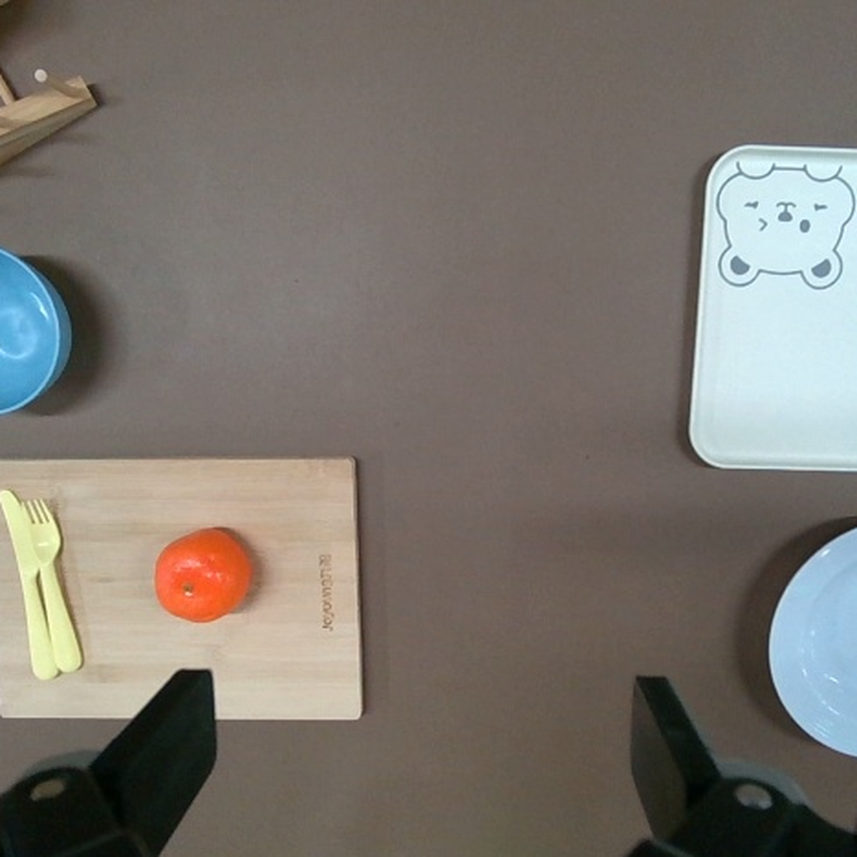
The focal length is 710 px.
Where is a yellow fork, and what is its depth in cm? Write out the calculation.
Pixel: (46, 535)
Edges: (37, 500), (73, 671)
Size in pixels = √((73 − 37)² + (671 − 500)²) = 175 px
True size ≈ 15.5 cm
Depth = focal length × true size / size in pixels = 710 × 15.5 / 175 = 62.9 cm
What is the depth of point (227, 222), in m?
0.592
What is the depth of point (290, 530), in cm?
61.5
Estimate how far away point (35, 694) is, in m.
0.639
